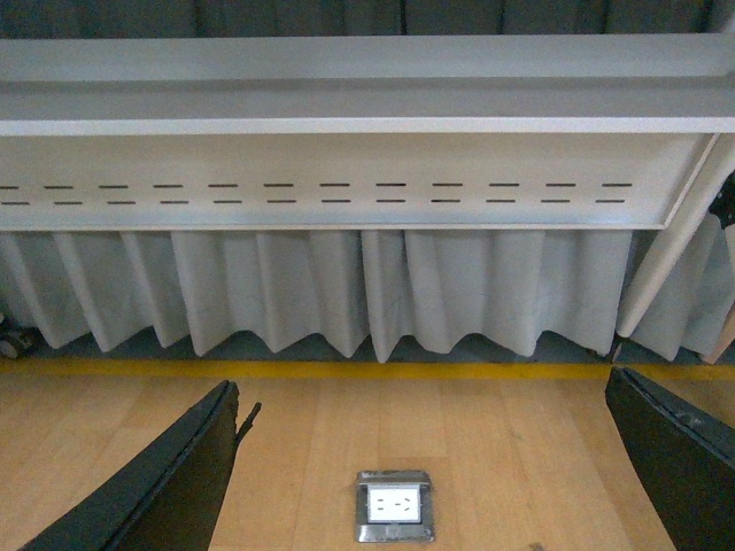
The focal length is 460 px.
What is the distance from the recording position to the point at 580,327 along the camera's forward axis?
92.0cm

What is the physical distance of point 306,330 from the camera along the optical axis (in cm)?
99.1

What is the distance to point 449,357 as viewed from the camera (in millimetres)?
1009

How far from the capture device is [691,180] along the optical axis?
0.75 meters

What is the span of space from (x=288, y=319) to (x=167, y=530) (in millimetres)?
892

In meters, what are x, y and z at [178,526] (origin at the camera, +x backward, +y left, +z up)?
(-0.074, 0.031, -0.040)

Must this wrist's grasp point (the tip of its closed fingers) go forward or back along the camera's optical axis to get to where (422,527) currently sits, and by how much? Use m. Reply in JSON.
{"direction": "forward", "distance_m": 0.583}

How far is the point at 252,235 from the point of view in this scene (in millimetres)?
890

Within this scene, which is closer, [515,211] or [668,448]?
[668,448]

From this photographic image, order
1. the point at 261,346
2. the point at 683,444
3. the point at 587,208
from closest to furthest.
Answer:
the point at 683,444 → the point at 587,208 → the point at 261,346

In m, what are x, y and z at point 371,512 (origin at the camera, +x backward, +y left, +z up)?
(-0.704, -0.006, -0.359)

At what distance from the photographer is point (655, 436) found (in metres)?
0.08

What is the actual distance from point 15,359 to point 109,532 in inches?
47.97

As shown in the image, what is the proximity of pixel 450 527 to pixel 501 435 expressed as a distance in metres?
0.21

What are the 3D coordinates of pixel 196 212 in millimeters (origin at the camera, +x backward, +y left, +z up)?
(-831, 312, 124)

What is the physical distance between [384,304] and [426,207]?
21.2cm

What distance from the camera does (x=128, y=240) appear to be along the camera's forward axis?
0.87 metres

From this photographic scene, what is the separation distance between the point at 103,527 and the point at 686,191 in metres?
0.92

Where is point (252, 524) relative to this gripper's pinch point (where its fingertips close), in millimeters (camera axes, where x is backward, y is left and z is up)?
(-596, 186, -351)

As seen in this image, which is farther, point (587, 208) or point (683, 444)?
point (587, 208)

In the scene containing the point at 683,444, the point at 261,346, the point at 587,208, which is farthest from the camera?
the point at 261,346

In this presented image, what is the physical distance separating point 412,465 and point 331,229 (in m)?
0.43

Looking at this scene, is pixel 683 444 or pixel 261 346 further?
pixel 261 346

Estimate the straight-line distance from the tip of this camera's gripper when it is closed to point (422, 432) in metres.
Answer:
0.79

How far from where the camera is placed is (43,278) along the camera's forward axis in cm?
94.4

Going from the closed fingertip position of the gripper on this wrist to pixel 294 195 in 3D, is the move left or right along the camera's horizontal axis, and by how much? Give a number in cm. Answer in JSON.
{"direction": "left", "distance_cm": 13.8}

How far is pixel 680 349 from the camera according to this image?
100.3cm
